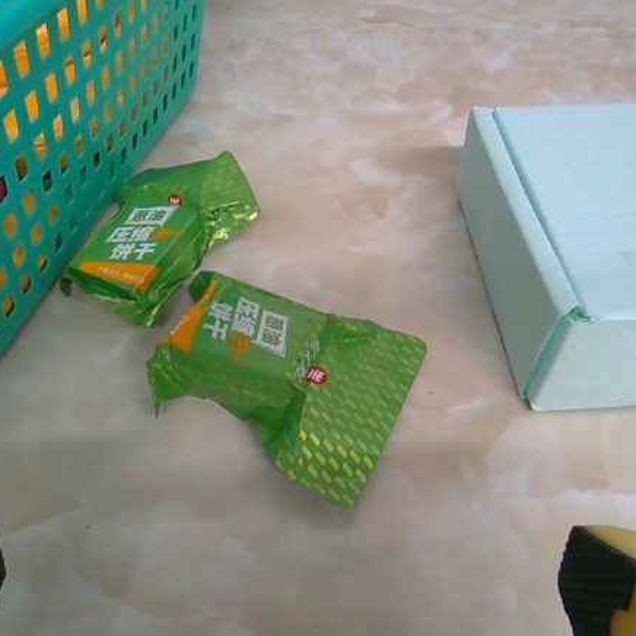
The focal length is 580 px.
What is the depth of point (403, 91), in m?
0.295
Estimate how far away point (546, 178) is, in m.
0.180
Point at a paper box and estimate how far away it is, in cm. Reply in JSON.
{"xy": [607, 212], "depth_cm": 16.9}
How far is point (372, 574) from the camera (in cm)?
14.9
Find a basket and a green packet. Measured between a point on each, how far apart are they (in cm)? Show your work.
Basket: at (61, 82), depth ~ 17.1 cm
Green packet: at (321, 379), depth ~ 17.3 cm
Offset across the image ~ 11.8 cm
Depth offset = 17.3 - 17.1 = 0.2 cm
Distance = sqrt(offset across the image**2 + depth offset**2) = sqrt(11.8**2 + 0.2**2) = 11.8 cm
